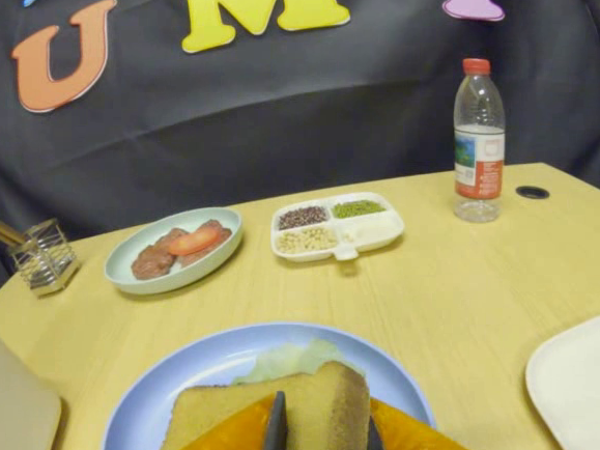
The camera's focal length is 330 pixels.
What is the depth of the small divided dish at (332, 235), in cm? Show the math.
Actual span ≈ 16.5 cm
Opposite edges: (270, 240), (400, 217)
Span in the image = √((400 − 270)² + (240 − 217)²) = 132 px
Distance = focal length × actual span / span in the image = 330 × 16.5 / 132 = 41.2 cm
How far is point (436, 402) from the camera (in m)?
0.187
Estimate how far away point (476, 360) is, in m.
0.214
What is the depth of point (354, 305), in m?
0.297
